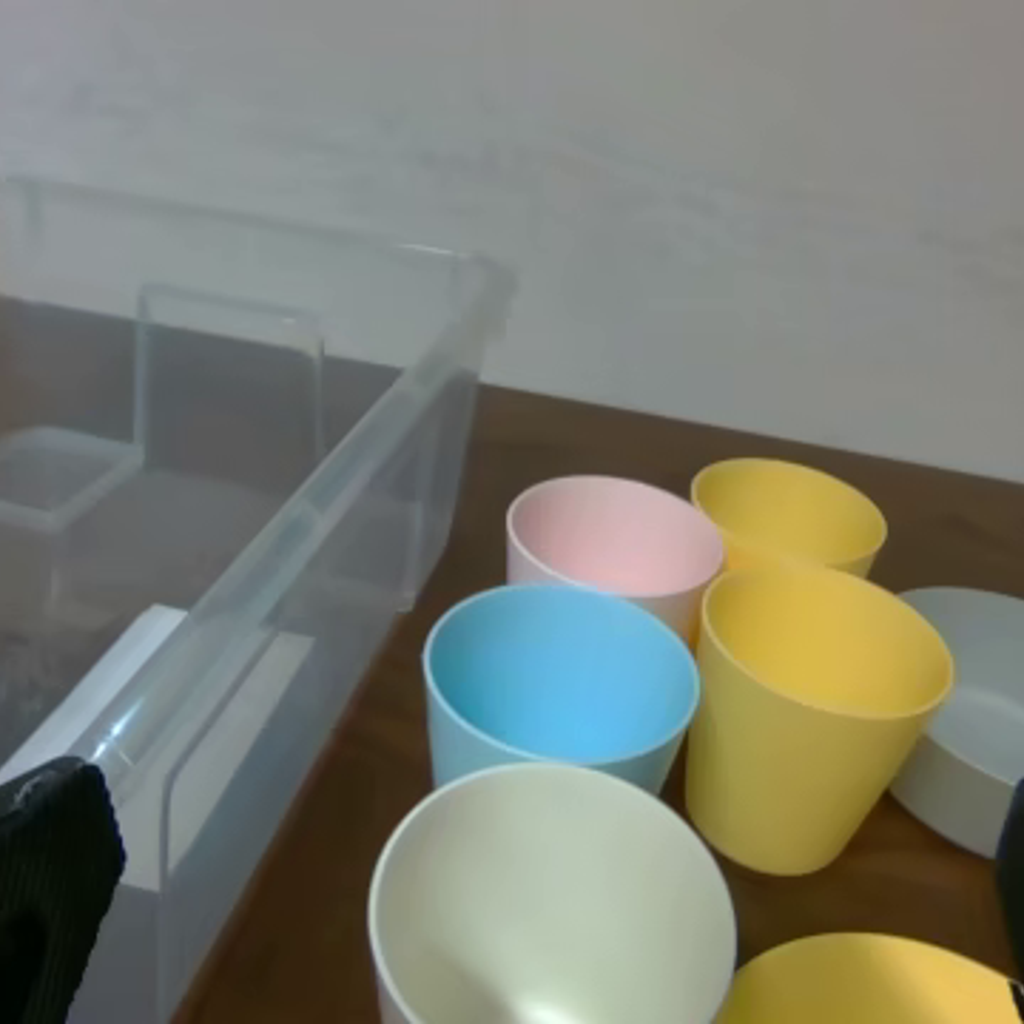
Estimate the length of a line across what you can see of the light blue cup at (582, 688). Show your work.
Physical span ≈ 7.7 cm
Endpoints: (426, 682), (699, 693)
Span in pixels = sqrt((699 - 426)^2 + (693 - 682)^2) = 273 px
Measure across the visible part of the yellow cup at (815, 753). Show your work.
Physical span ≈ 9.8 cm
Endpoints: (804, 871), (834, 574)
Span in pixels = sqrt((834 - 804)^2 + (871 - 574)^2) = 299 px
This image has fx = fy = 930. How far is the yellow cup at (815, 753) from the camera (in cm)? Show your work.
Depth = focal length * physical span / span in pixels = 930 * 9.8 / 299 = 30.5 cm
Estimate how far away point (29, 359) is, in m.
0.462
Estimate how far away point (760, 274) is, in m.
0.561
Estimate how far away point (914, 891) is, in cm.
30.7
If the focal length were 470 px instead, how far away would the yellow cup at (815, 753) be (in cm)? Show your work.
Depth = focal length * physical span / span in pixels = 470 * 9.8 / 299 = 15.4 cm
